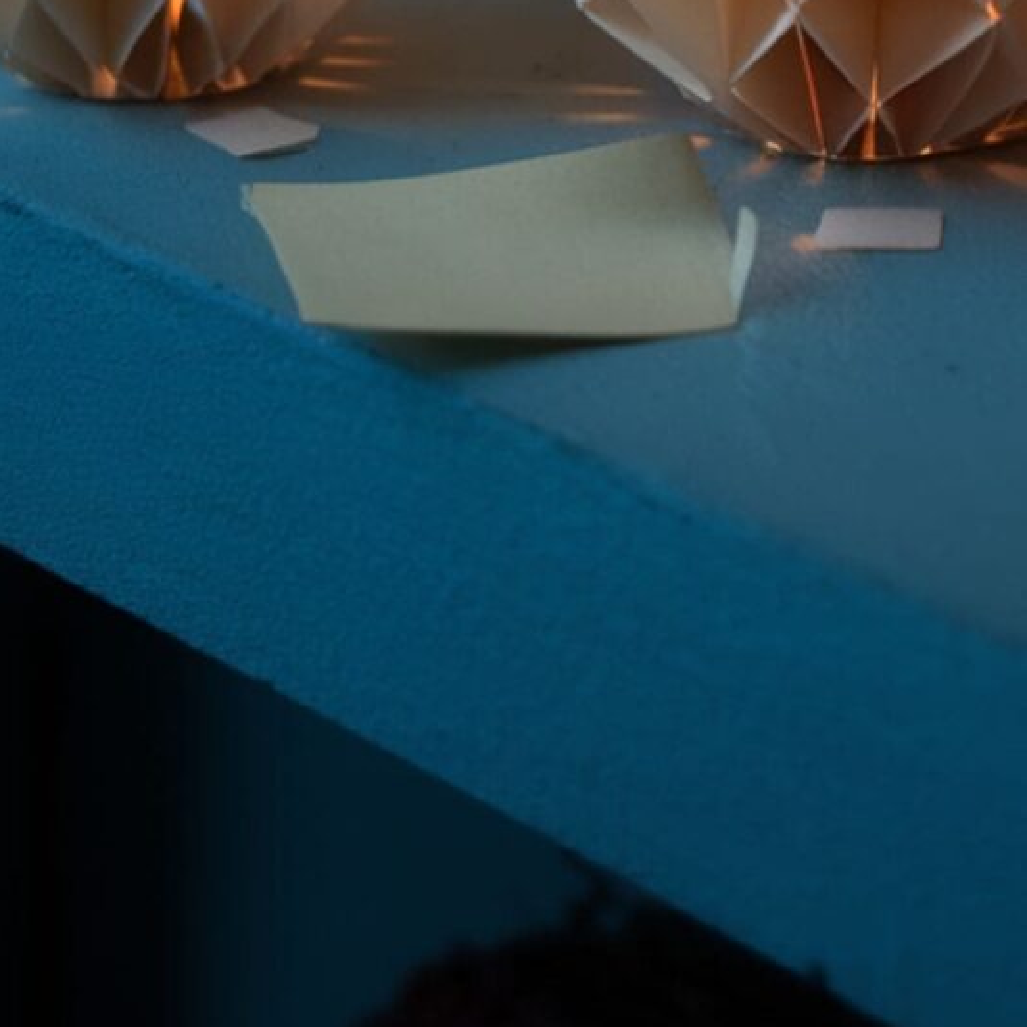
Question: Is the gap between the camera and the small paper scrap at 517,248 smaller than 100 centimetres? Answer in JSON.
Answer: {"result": true}

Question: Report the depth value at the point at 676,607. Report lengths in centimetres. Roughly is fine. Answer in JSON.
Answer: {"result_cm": 63}

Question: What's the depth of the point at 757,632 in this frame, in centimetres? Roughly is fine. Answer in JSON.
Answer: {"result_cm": 63}

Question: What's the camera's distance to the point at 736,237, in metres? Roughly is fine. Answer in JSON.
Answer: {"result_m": 0.70}

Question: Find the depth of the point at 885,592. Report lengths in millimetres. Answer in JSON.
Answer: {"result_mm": 611}

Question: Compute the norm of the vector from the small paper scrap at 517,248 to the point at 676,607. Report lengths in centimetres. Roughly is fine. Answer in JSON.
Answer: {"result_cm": 8}

